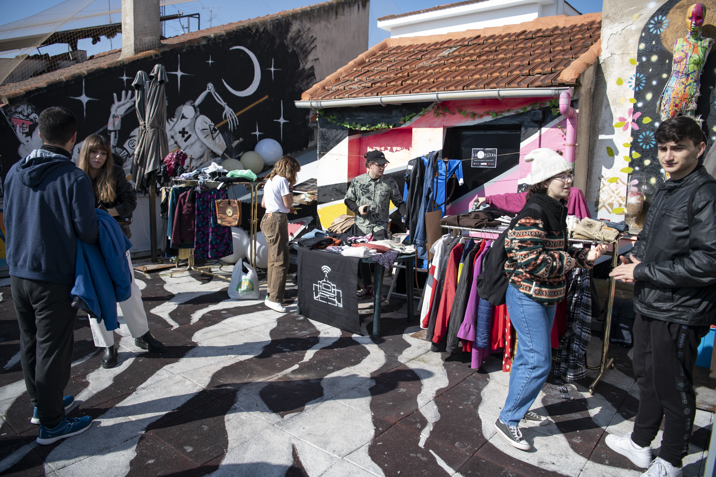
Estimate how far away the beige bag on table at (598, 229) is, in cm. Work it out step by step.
Endpoints: (575, 227), (618, 234)
True size ≈ 36.5 cm
Apparent size = √((618 - 575)² + (234 - 227)²) = 44 px
Focal length ≈ 450 px
Depth = focal length · true size / apparent size = 450 · 36.5 / 44 = 373.3 cm
